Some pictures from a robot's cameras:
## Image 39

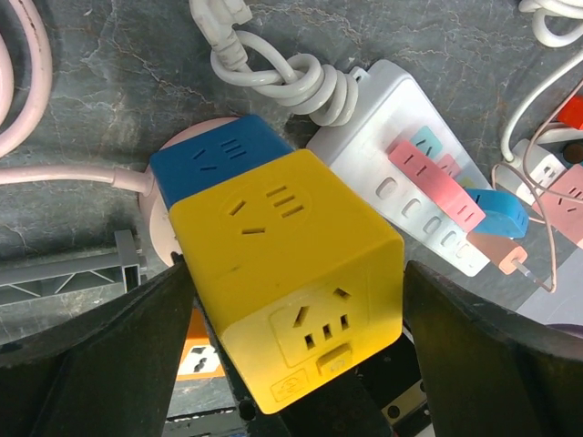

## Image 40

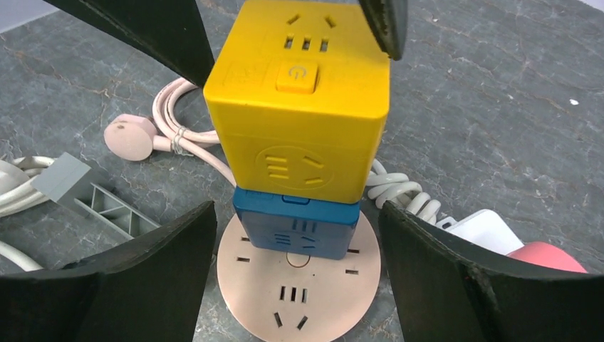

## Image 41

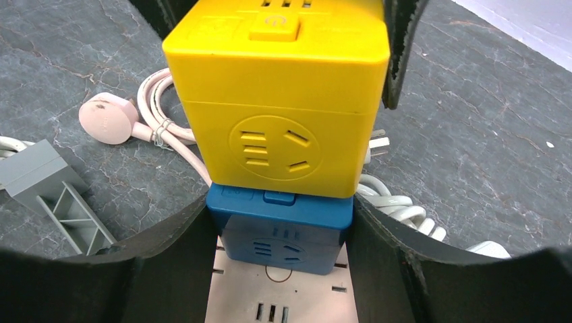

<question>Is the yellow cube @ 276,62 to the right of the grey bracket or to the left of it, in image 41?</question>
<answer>Right</answer>
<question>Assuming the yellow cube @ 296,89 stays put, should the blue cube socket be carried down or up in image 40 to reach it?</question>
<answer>Up</answer>
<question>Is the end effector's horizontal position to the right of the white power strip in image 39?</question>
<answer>No</answer>
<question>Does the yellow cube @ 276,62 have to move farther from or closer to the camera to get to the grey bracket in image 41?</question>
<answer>Farther</answer>
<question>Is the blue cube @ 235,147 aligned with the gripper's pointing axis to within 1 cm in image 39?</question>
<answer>No</answer>
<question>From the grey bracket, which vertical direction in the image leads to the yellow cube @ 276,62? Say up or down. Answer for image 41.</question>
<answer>Up</answer>
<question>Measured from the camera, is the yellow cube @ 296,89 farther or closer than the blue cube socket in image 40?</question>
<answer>Closer</answer>
